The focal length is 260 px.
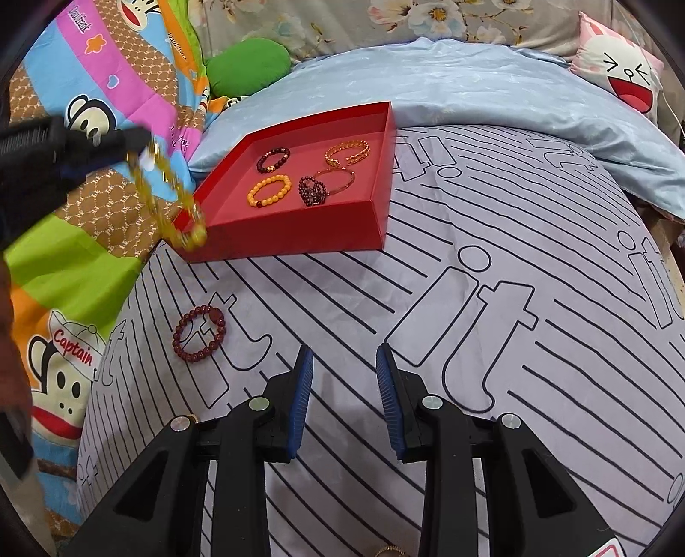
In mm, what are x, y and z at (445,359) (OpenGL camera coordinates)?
(61, -42, -147)

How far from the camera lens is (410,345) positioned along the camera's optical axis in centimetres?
15.9

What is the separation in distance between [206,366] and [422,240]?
0.20 m

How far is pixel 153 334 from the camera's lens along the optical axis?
23.3 cm

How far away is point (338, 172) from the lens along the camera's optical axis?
0.960 ft

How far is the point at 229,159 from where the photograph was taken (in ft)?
1.09

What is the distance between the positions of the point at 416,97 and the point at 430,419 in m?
0.42

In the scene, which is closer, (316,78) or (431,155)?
(431,155)

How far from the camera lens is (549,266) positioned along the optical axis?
0.15 meters

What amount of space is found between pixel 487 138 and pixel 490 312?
254 mm

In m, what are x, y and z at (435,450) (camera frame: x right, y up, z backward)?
(0.023, -0.041, -0.055)

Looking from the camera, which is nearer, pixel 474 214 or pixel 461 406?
pixel 461 406

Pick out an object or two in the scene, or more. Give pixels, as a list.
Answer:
- yellow bracelet (171,202)

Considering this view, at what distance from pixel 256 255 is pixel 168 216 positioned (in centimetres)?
25.9

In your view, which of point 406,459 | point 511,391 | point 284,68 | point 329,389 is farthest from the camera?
point 284,68

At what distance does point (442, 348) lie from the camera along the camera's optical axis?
5.94 inches

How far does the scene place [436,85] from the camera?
1.114 ft

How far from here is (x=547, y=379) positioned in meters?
0.12
